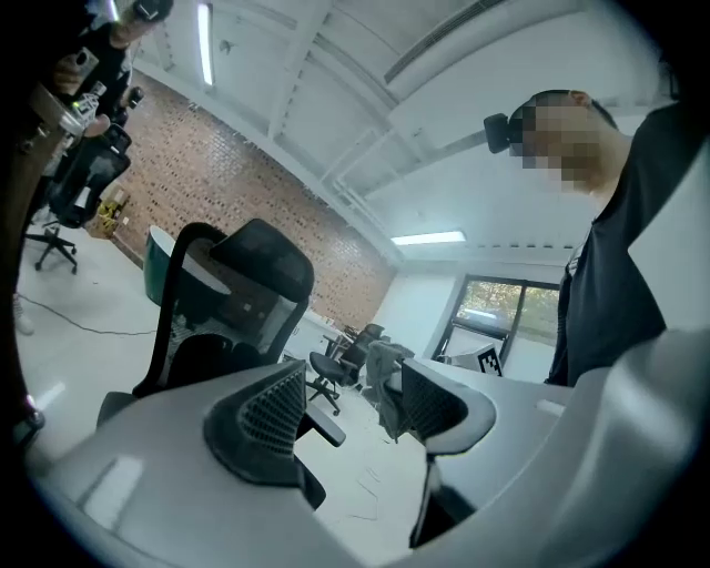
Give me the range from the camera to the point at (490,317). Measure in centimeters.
approximately 206.1 centimeters

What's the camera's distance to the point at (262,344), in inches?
approximately 21.4 inches

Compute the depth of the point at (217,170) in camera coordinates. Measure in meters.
approximately 1.778 meters

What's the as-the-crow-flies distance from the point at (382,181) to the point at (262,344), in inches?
approximately 97.9 inches

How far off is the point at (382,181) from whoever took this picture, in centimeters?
approximately 220.9 centimeters

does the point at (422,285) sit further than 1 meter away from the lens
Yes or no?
yes

